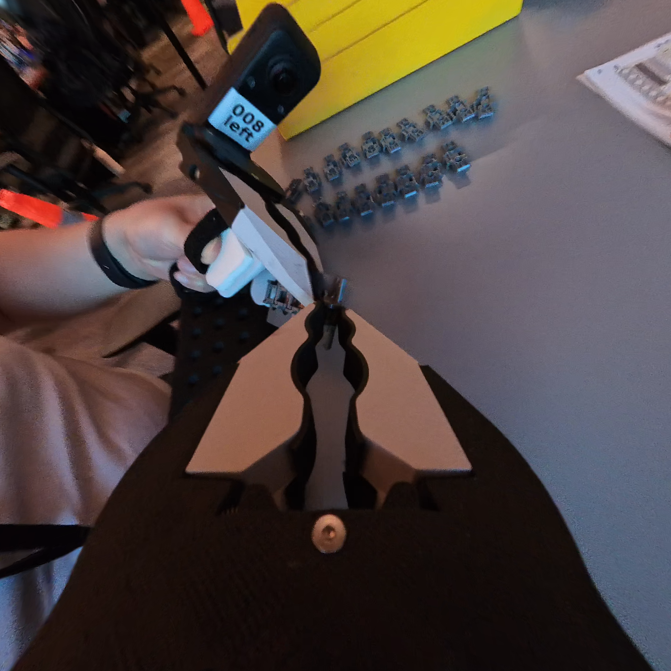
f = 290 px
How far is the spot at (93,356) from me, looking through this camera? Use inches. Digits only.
61.4
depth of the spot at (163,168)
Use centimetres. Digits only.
223.2
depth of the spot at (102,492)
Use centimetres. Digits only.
22.2
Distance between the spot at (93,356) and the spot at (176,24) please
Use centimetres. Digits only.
480.4
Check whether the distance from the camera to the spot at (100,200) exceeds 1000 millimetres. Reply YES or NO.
YES
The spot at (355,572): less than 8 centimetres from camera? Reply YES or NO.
YES
